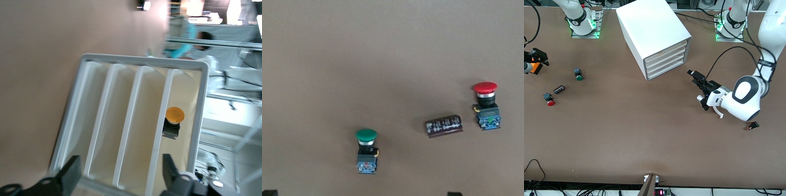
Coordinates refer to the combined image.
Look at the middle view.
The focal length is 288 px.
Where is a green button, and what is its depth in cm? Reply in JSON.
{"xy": [366, 152], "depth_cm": 52.5}
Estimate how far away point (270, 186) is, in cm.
58.5
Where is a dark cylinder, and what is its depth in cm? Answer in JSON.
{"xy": [444, 126], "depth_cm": 50.3}
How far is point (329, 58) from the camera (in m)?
0.51
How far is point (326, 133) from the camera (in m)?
0.55
